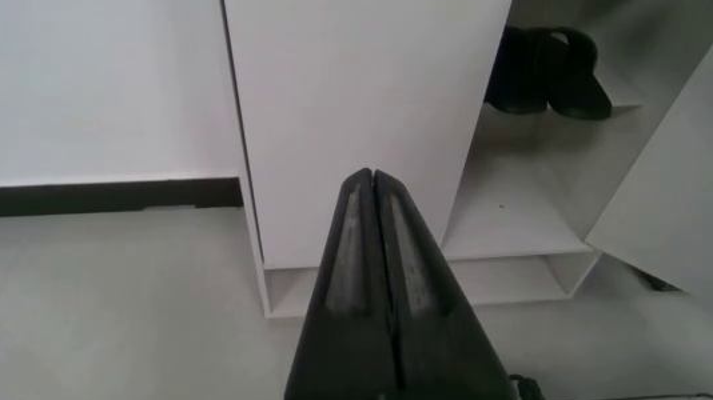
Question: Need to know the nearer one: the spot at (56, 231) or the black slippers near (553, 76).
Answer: The black slippers near (553, 76) sits closer.

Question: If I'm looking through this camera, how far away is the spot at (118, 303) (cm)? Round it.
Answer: It's 63 centimeters away.

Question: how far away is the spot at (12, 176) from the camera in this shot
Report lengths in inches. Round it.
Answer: I'd say 27 inches.

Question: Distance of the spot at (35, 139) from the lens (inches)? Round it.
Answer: 25 inches.

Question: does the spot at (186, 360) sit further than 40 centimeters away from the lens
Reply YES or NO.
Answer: YES.

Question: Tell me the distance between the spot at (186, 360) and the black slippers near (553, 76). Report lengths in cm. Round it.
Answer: The distance is about 59 centimeters.

